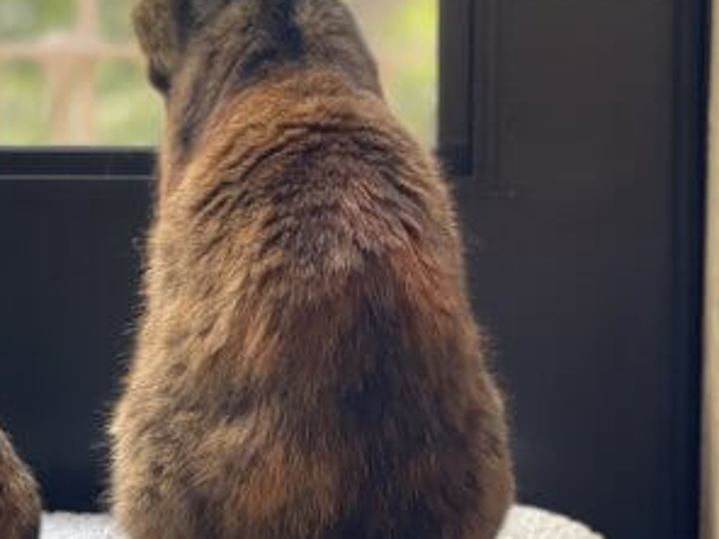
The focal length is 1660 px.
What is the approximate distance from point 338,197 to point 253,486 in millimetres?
195

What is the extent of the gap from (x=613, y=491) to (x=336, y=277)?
637mm

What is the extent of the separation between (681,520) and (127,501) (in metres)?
0.66

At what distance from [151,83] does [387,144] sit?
311mm

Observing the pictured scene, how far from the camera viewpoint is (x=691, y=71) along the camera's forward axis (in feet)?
4.93

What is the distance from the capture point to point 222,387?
40.0 inches

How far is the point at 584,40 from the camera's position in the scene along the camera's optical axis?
4.94 ft

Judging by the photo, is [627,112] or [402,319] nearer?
[402,319]

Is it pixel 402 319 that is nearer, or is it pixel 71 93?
pixel 402 319

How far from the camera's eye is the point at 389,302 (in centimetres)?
101

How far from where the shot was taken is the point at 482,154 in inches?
59.8

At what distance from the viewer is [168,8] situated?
1326 mm

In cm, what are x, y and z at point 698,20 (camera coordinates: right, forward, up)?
(30, 150, 22)

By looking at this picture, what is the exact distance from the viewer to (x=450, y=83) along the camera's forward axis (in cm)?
153

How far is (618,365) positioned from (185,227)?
1.82 ft

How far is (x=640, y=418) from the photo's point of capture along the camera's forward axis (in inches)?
60.9

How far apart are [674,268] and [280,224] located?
585mm

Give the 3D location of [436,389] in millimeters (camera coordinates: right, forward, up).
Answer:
(47, 1016, -73)

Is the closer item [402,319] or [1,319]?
[402,319]

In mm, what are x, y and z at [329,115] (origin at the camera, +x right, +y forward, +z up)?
(-21, 1137, 105)

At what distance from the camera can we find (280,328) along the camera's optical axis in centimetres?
100
